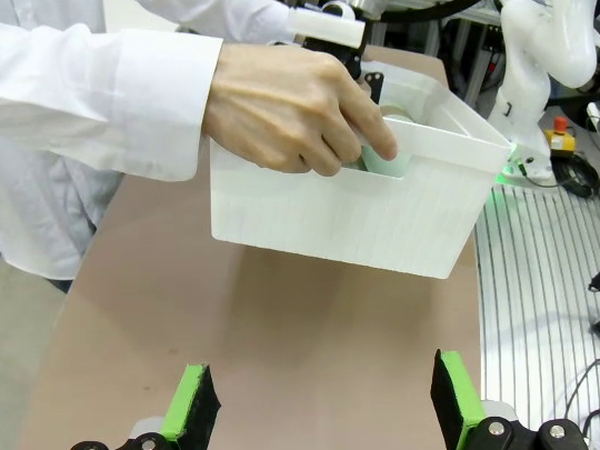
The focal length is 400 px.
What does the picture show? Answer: A person in a white long-sleeved top holds a white bin over a brown table, with green-tipped gripper fingers in the foreground and a white robot arm behind.
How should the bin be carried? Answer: Hold it firmly and keep it upright.
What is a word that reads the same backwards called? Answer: It is called a palindrome.
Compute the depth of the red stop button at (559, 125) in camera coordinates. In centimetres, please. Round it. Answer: Roughly 92 centimetres.
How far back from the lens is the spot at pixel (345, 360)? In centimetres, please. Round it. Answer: I'd say 49 centimetres.
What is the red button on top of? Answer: A yellow box.
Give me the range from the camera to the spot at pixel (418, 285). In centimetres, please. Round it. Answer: 56 centimetres from the camera.
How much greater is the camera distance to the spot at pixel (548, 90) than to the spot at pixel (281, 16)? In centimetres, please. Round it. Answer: Close to 22 centimetres.
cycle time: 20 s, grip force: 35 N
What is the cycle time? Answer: The cycle time is 20 s.
